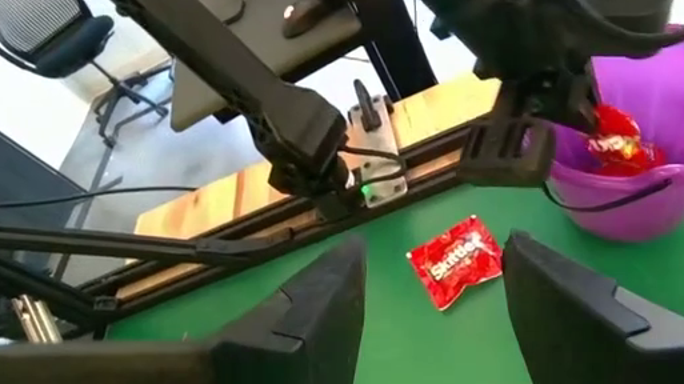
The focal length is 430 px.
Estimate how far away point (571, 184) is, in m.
0.295
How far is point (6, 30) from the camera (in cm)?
244.1
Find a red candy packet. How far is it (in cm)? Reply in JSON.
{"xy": [458, 260], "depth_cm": 42.3}
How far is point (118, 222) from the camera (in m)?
2.144
